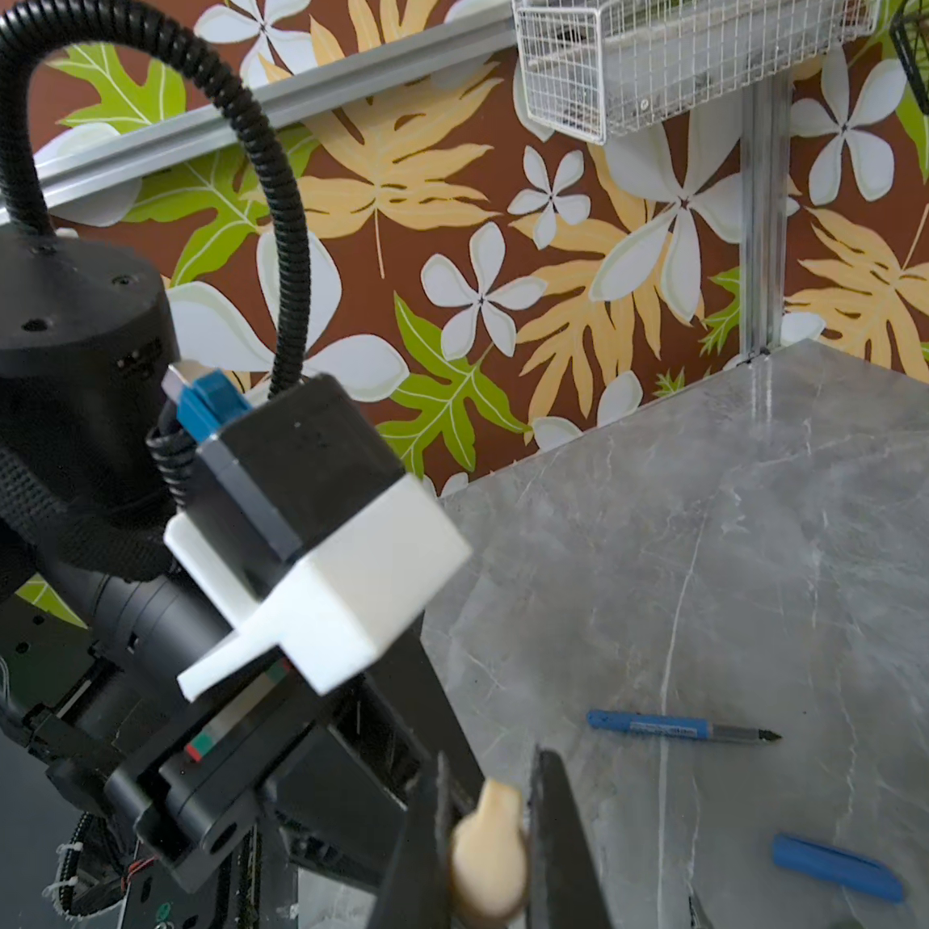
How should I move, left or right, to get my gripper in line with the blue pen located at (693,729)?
The answer is right.
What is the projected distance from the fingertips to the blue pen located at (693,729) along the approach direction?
19.1 cm forward.
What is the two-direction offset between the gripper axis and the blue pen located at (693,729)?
You'd move 15.2 cm right and 21.2 cm down.
